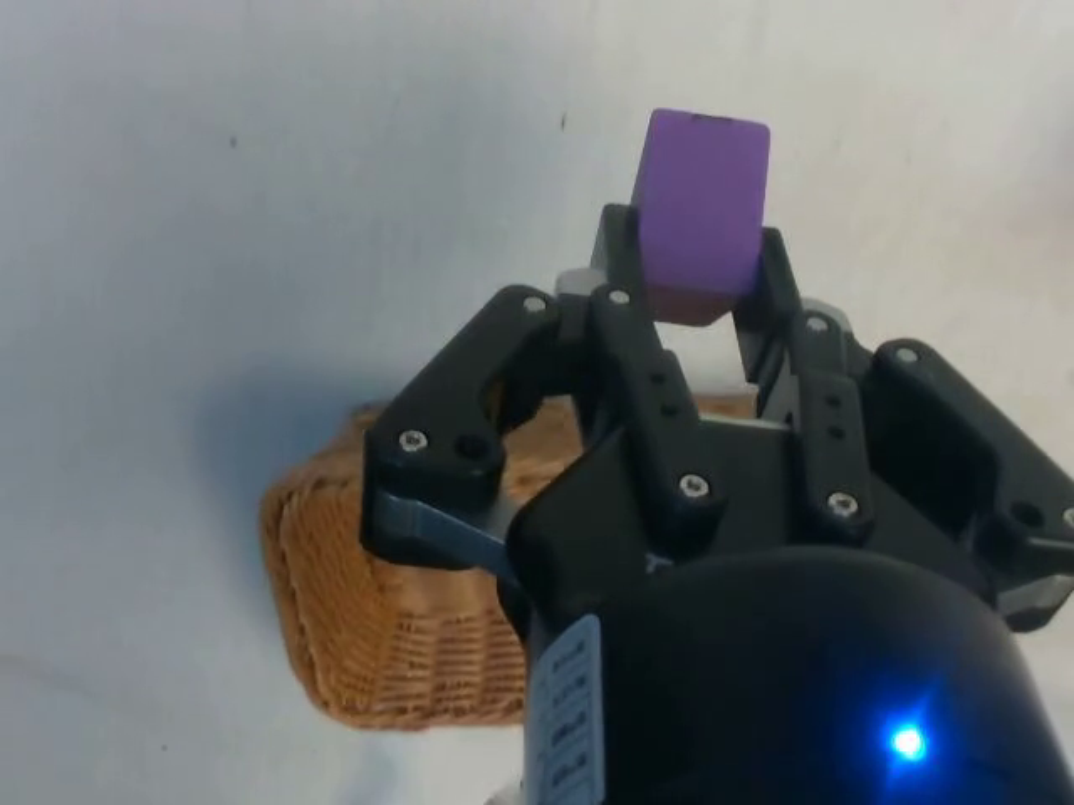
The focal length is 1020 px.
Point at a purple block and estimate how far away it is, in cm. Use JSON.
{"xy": [702, 171], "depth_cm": 21.3}
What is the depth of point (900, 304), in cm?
40.9
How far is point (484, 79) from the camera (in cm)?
34.0
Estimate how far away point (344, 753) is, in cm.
61.7
